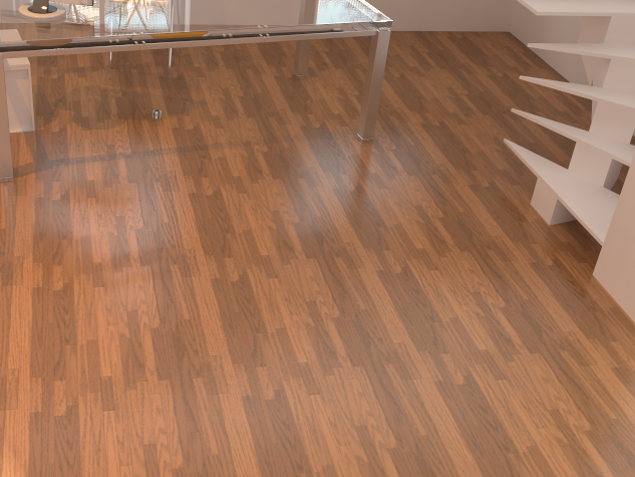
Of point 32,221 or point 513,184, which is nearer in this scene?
point 32,221

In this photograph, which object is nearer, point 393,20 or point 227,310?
point 227,310

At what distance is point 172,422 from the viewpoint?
327 centimetres

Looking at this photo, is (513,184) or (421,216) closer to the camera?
(421,216)

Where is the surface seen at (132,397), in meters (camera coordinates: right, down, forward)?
(-0.71, 0.61, 3.36)

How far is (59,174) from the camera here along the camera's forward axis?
4.75m

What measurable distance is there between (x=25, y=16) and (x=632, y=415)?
3.49 m

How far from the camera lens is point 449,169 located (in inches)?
209

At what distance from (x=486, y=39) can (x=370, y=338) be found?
165 inches

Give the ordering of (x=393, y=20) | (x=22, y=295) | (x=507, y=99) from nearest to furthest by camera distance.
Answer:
(x=22, y=295) < (x=507, y=99) < (x=393, y=20)

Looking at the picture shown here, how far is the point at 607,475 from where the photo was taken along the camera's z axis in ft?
10.9

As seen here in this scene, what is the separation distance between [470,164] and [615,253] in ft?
4.27

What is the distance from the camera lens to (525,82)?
6.61 m

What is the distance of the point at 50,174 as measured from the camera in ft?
15.5

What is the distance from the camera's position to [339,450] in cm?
326

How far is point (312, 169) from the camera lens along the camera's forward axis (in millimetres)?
5114

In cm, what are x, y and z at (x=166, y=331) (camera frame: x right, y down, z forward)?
(-64, 39, 372)

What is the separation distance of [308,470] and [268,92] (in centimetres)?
336

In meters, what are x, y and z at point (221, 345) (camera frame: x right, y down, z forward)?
(-0.40, 0.45, 3.68)

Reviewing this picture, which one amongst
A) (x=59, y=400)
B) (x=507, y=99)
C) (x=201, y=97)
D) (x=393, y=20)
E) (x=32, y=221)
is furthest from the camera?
(x=393, y=20)

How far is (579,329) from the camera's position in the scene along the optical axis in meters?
4.07

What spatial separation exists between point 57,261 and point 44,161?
100cm

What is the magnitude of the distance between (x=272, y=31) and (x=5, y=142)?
1.54m
